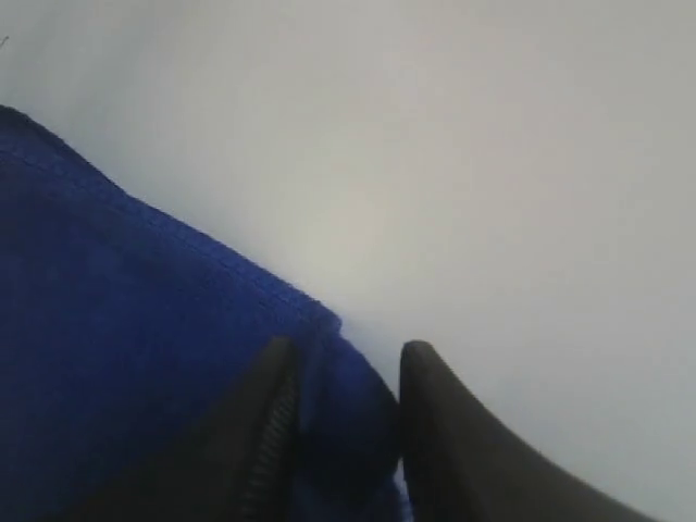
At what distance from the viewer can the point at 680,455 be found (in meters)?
0.111

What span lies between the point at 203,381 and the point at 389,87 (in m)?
0.105

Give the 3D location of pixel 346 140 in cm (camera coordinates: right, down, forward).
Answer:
(0.0, -3.1, 17.0)

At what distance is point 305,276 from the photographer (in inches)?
6.35

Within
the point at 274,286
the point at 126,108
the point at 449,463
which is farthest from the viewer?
the point at 126,108

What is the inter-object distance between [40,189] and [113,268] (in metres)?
0.046

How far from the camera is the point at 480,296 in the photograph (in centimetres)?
13.8

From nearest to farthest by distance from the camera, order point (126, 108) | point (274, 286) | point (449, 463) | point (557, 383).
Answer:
1. point (449, 463)
2. point (557, 383)
3. point (274, 286)
4. point (126, 108)

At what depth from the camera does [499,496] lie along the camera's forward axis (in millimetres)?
64

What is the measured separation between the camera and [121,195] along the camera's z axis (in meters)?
0.197

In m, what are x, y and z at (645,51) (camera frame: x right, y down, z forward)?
(0.076, -0.047, 0.138)

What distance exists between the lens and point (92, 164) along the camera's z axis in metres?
0.219

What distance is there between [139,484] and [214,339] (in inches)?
3.83

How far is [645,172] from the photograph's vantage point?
130 millimetres

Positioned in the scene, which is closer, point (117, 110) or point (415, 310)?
point (415, 310)

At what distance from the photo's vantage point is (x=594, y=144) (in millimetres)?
137

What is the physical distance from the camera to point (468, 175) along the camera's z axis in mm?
149

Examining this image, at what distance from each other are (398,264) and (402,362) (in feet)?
0.149

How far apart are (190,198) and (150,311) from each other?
0.043m

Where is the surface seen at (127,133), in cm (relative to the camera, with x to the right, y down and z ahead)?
(-8.7, -4.2, 21.5)

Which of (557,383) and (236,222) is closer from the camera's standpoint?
(557,383)

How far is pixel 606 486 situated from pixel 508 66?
0.109 metres

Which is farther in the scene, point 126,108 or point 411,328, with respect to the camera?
point 126,108
